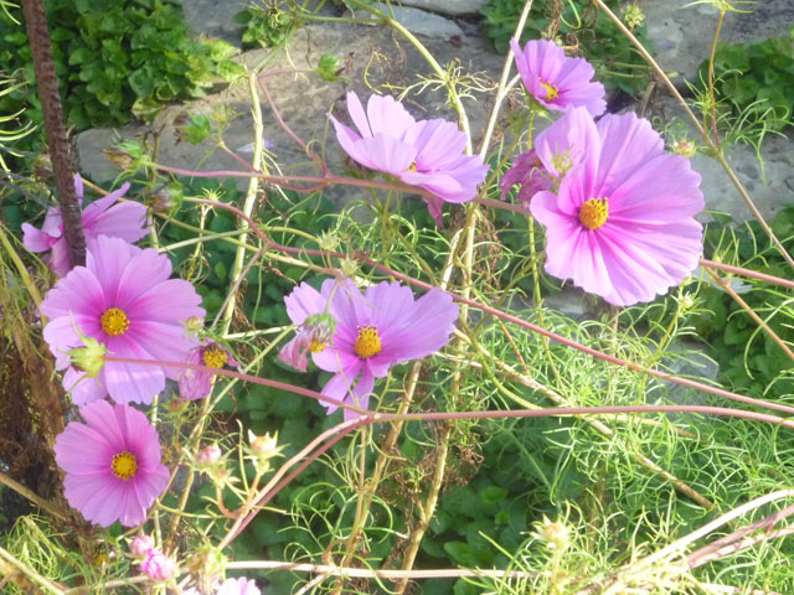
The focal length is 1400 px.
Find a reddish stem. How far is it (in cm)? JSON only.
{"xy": [243, 378], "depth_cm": 51.6}
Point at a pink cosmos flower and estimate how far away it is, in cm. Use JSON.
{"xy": [624, 216], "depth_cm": 57.8}
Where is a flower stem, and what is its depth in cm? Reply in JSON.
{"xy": [248, 201], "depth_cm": 70.5}
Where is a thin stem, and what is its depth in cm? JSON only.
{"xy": [380, 573], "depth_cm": 64.5}
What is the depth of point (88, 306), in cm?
57.0
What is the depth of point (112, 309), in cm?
57.8
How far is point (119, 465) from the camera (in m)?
0.616
